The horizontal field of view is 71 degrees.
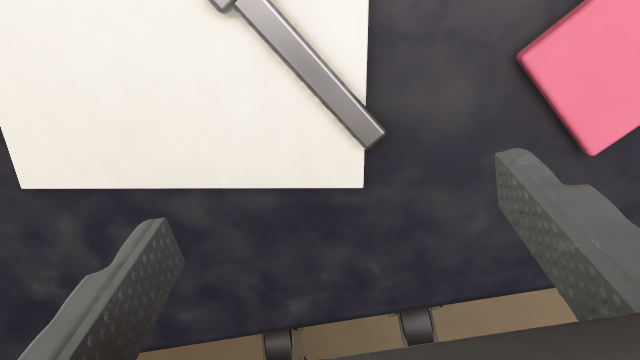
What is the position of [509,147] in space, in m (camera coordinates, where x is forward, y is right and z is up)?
(0.348, 0.148, 0.025)

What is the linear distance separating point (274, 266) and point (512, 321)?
120.7cm

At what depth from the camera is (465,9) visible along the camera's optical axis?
0.31m

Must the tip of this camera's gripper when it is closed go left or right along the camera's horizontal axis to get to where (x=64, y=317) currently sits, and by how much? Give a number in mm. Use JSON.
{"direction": "left", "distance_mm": 67}

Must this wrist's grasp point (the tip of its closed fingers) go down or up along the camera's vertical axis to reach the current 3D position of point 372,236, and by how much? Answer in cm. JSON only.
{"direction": "down", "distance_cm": 3.8}

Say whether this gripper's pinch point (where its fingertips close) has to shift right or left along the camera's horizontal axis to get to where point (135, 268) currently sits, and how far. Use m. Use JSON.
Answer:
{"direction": "left", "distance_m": 0.057}

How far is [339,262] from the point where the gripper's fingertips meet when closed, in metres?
0.26

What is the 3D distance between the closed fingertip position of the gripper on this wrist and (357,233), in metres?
0.24

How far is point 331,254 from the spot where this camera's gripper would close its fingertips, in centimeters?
24.9

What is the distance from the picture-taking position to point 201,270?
15.99 inches

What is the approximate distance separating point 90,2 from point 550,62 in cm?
31.6

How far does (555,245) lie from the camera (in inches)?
4.11

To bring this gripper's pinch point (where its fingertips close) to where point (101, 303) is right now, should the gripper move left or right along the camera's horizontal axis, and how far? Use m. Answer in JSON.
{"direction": "left", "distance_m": 0.059}

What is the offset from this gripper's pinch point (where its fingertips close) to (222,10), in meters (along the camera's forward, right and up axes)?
(0.142, -0.067, 0.122)

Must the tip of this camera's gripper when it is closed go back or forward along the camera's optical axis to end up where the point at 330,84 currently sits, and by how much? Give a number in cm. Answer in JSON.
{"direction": "forward", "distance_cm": 16.2}

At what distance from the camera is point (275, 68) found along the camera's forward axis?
31.8 centimetres

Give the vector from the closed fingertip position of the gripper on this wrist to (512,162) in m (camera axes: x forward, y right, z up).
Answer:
(-0.020, 0.054, 0.016)

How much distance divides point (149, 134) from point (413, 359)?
32.1 centimetres

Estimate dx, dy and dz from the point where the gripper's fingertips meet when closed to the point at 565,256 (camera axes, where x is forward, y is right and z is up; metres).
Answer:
(-0.052, 0.052, -0.007)

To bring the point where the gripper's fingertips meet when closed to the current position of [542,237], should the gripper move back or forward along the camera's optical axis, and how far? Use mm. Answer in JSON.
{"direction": "back", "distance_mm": 41}
